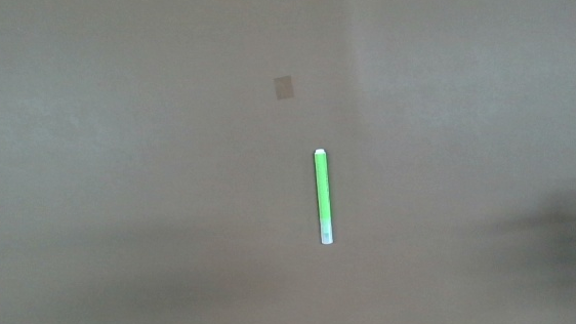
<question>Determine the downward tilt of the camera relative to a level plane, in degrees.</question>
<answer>87</answer>
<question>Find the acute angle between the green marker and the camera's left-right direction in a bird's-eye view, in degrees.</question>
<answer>85</answer>
